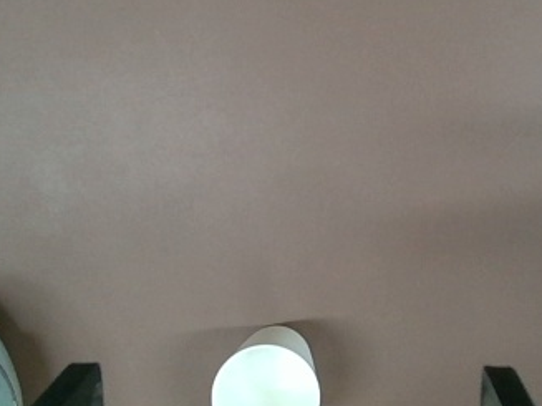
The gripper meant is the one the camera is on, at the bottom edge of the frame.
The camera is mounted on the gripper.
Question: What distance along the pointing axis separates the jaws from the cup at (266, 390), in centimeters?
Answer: Approximately 27.9 cm.

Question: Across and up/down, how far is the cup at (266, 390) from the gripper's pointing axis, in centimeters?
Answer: Left by 3.7 cm, down by 12.7 cm.

